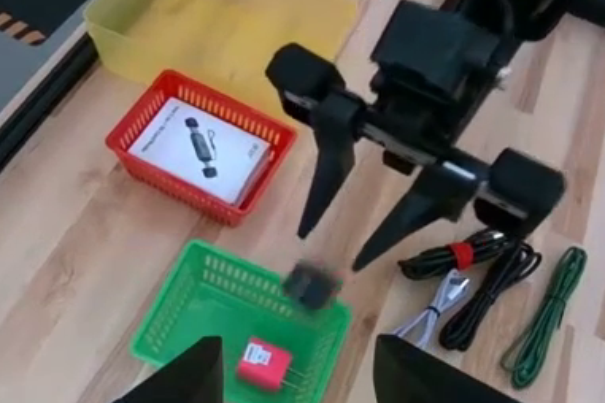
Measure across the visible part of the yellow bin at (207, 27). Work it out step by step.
True size ~ 29.0 cm
Opposite edges: (97, 46), (340, 46)
Apparent size = 340 - 97 = 243 px
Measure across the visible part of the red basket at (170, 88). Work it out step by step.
True size ~ 11.7 cm
Opposite edges: (172, 195), (223, 94)
Apparent size = sqrt((223 - 172)**2 + (195 - 94)**2) = 113 px
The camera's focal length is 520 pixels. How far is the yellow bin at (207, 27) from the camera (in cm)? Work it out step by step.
Distance from the camera = focal length * true size / apparent size = 520 * 29.0 / 243 = 62.1 cm
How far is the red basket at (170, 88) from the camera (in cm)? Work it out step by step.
Distance from the camera = focal length * true size / apparent size = 520 * 11.7 / 113 = 53.8 cm
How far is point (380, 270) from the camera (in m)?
0.517
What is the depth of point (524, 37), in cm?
31.3
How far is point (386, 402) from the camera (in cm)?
9.7
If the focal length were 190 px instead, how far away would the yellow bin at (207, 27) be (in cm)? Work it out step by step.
Distance from the camera = focal length * true size / apparent size = 190 * 29.0 / 243 = 22.7 cm
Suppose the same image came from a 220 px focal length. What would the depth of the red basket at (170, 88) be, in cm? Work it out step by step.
Distance from the camera = focal length * true size / apparent size = 220 * 11.7 / 113 = 22.8 cm
